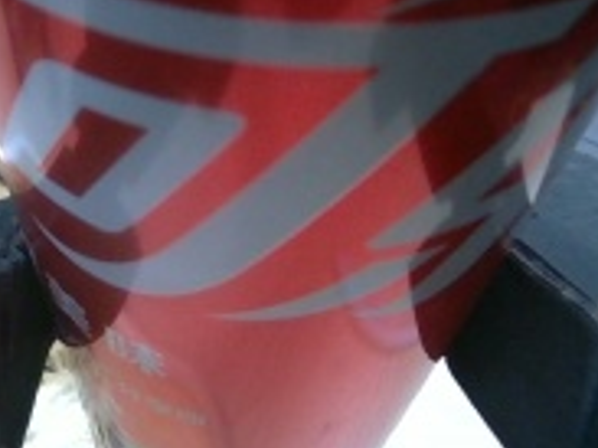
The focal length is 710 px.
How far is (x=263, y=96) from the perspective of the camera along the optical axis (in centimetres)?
4.6

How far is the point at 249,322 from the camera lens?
2.51 inches

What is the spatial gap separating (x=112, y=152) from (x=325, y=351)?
30 mm

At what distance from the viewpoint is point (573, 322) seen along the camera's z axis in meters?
0.078

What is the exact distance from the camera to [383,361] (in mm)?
76

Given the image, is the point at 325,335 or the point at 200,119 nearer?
the point at 200,119

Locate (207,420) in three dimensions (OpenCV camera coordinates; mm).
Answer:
(-10, 21, 77)

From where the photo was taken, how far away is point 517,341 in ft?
0.287

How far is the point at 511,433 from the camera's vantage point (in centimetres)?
8.9

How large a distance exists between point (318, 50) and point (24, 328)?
5.6cm

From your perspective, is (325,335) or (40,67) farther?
(325,335)

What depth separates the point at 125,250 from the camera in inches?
2.31

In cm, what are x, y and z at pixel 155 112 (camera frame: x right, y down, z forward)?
(-1.0, -0.8, 4.7)

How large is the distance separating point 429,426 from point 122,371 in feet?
0.966

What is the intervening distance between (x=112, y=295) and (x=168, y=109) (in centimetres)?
2.4

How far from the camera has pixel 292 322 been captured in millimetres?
65

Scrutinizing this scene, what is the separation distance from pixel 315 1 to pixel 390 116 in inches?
0.41

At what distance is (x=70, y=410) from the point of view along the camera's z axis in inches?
12.08

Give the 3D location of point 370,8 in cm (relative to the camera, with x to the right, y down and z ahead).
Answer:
(0.4, -1.3, 4.2)

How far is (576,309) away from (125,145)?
51 millimetres
